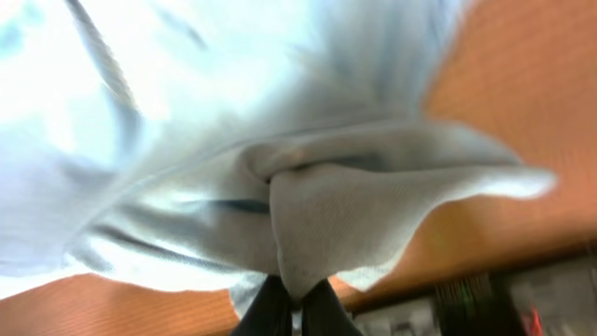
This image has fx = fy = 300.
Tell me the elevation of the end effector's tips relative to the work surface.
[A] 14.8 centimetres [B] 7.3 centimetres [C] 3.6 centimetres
A
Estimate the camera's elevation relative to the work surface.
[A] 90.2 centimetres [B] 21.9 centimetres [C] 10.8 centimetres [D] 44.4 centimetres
B
